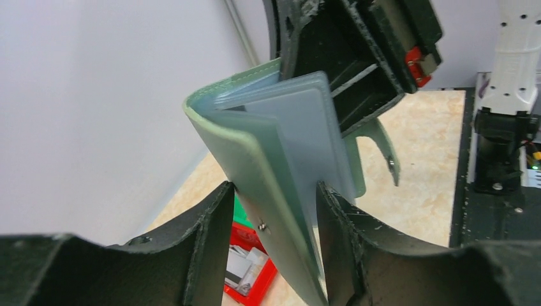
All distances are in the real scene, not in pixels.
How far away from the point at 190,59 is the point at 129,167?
373 mm

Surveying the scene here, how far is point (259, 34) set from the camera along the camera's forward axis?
3.238 feet

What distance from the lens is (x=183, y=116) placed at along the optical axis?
0.85 meters

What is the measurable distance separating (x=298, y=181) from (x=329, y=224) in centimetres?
3.3

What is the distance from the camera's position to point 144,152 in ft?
2.49

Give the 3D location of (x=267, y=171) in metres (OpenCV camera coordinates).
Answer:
(-0.003, 0.007, 0.109)

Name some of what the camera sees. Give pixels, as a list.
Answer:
- clear sleeves [300, 127]

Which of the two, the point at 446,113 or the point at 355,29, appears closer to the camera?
the point at 355,29

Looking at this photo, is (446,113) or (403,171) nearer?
(403,171)

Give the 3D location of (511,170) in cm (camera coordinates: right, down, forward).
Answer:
(44.6, 3.3, 51.2)

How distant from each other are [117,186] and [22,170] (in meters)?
0.20

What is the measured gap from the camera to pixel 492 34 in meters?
0.67

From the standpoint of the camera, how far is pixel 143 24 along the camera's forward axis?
72.0 cm

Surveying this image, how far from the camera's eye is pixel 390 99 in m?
0.14

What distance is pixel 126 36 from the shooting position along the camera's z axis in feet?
2.27

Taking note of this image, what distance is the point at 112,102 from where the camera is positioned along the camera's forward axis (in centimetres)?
68.0

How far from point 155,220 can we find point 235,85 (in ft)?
2.48
